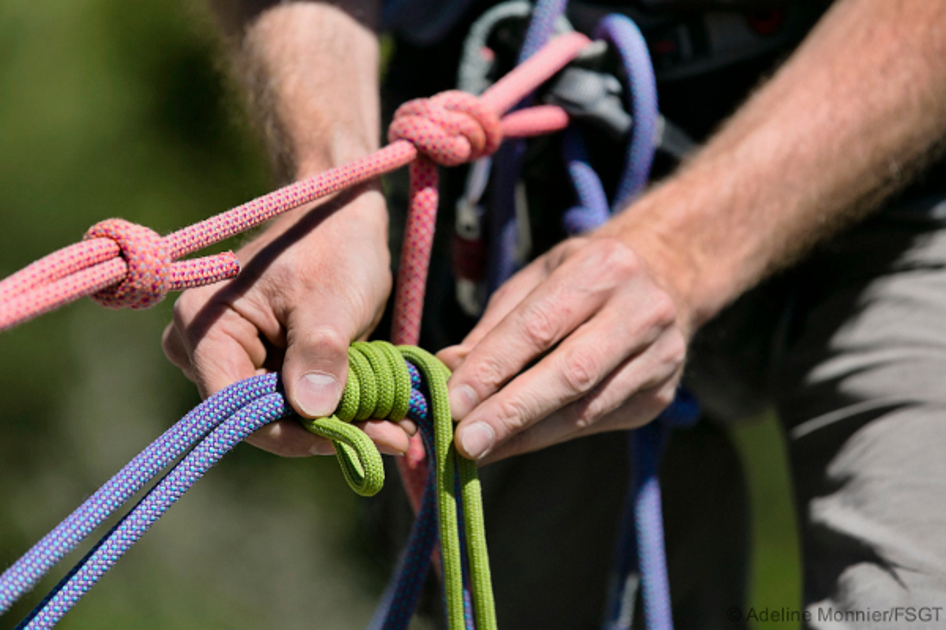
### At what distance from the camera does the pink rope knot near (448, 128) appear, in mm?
Looks like 481 millimetres.

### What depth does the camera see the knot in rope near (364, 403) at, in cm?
Around 43.4 centimetres.

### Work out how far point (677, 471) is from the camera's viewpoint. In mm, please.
Close to 642 millimetres.

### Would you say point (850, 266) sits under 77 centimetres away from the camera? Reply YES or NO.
YES

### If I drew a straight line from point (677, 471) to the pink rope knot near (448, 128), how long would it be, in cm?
My estimate is 24.2 centimetres.

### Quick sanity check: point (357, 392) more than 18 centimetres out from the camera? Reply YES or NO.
YES

